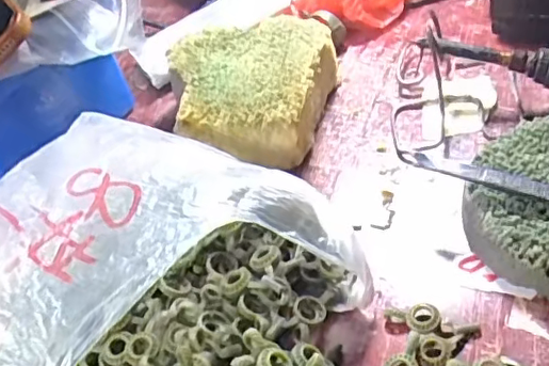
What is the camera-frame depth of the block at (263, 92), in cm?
36.7
